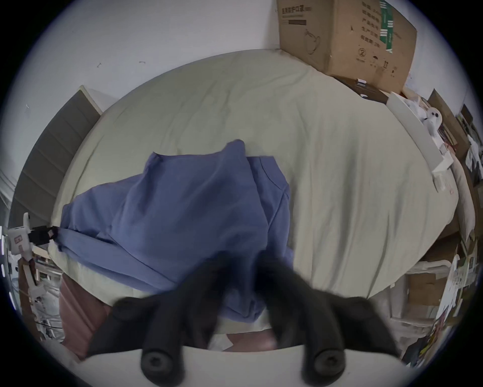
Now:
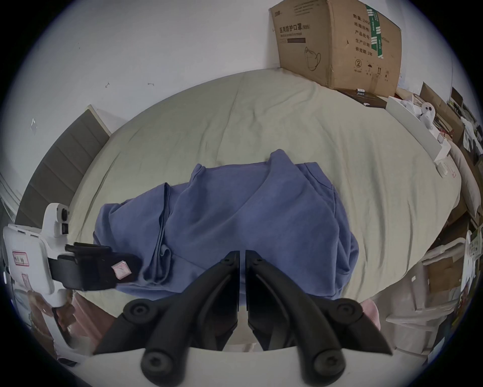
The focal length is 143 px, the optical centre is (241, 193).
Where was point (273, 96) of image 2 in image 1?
[257, 78]
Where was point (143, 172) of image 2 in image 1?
[118, 156]
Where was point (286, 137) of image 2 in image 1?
[253, 124]
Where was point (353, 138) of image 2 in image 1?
[334, 131]
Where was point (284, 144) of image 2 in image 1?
[248, 133]
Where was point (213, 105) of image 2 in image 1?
[194, 86]
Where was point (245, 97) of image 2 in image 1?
[228, 78]
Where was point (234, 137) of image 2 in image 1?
[200, 122]
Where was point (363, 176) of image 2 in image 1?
[333, 179]
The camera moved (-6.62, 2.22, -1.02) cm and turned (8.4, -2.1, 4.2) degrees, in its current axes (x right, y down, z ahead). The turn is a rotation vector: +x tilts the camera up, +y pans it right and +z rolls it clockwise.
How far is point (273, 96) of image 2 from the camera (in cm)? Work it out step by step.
Same point in image 1: (257, 78)
Lens distortion: too large to triangulate
Estimated depth ≈ 38.3 cm
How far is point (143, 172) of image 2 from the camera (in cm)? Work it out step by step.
Same point in image 1: (118, 156)
Lens distortion: too large to triangulate
Estimated depth ≈ 30.2 cm
